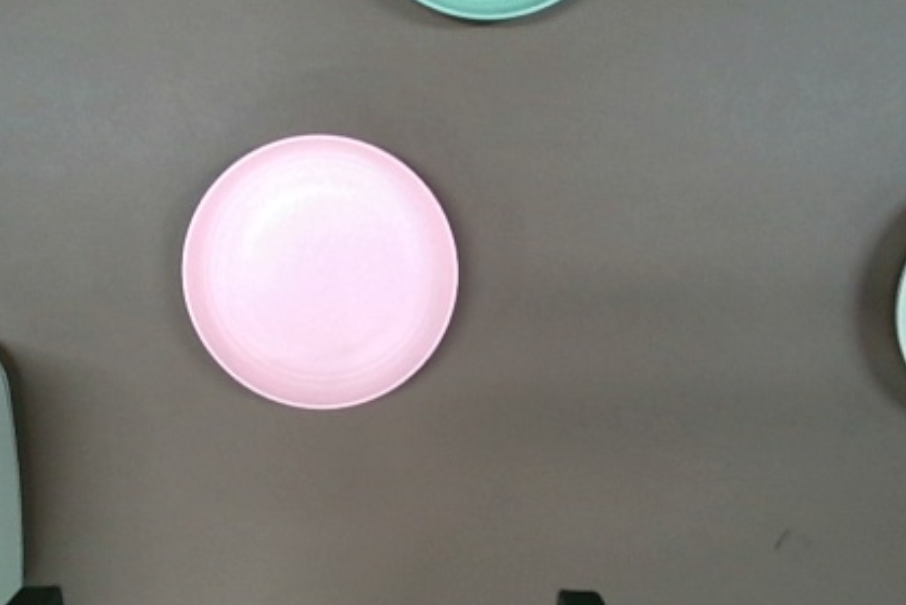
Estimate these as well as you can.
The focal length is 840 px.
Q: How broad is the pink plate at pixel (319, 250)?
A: The true width of the pink plate at pixel (319, 250) is 198 millimetres.
